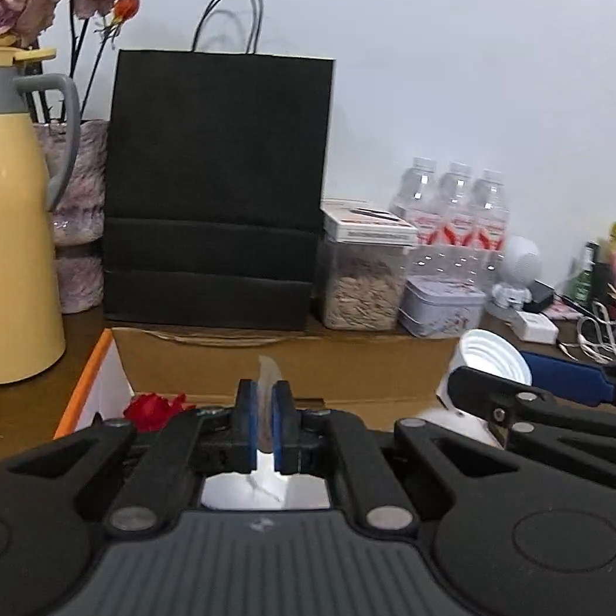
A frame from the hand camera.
Which is further off, the red fabric flower at pixel (150, 411) or the black paper bag at pixel (215, 146)?
A. the black paper bag
B. the red fabric flower
Answer:
A
Does the black paper bag at pixel (215, 146) fit in 110 mm of space side to side?
A. No
B. Yes
Answer:
A
